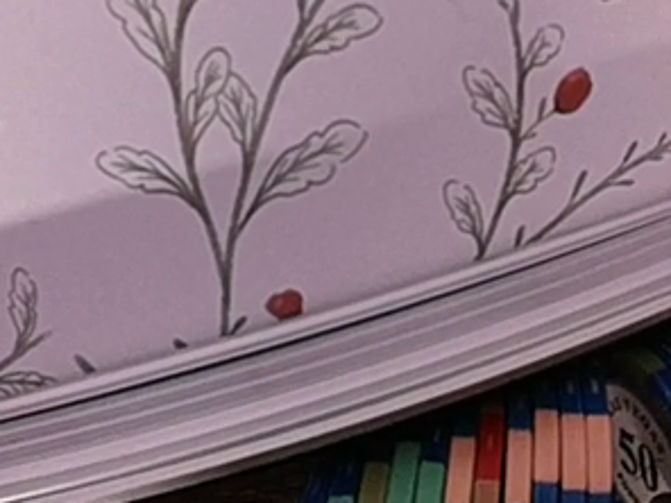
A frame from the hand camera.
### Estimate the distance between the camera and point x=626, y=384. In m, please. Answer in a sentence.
The distance from the camera to point x=626, y=384 comes out to 0.102 m.

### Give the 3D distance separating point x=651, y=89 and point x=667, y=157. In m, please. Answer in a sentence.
In the real scene, point x=651, y=89 and point x=667, y=157 are separated by 0.013 m, point to point.

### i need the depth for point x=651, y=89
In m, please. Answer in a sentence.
Seen from the camera, point x=651, y=89 lies at a depth of 0.121 m.

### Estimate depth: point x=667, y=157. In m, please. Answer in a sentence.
The distance from the camera to point x=667, y=157 is 0.125 m.

